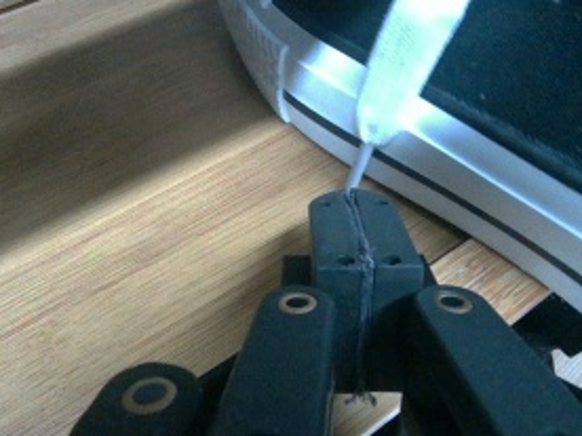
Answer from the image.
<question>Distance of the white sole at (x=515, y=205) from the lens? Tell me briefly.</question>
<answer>The camera is separated from the white sole at (x=515, y=205) by 0.10 metres.</answer>
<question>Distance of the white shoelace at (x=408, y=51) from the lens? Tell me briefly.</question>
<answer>The camera is separated from the white shoelace at (x=408, y=51) by 0.10 metres.</answer>
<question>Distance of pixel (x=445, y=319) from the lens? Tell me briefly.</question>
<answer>The camera is separated from pixel (x=445, y=319) by 0.07 metres.</answer>
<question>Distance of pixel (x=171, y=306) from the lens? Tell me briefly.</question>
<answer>The camera is separated from pixel (x=171, y=306) by 0.11 metres.</answer>
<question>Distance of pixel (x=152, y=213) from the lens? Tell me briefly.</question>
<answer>The camera is separated from pixel (x=152, y=213) by 0.13 metres.</answer>
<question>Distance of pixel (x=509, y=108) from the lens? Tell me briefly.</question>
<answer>The camera is separated from pixel (x=509, y=108) by 0.10 metres.</answer>
